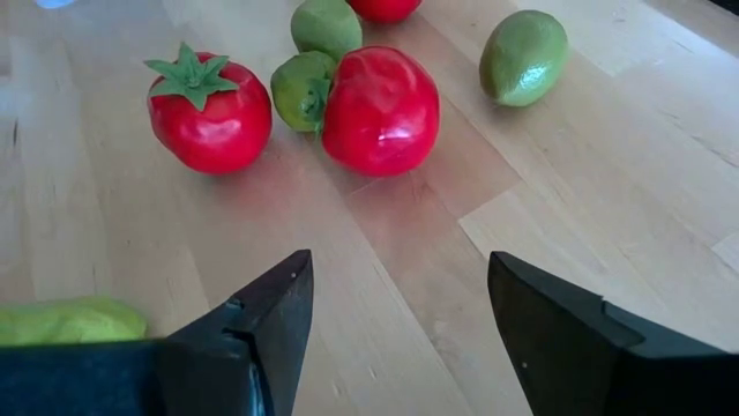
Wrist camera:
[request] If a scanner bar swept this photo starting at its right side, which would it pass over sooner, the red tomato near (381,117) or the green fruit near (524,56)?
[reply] The green fruit.
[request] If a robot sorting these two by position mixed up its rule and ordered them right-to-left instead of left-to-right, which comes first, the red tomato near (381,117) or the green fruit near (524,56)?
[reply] The green fruit.
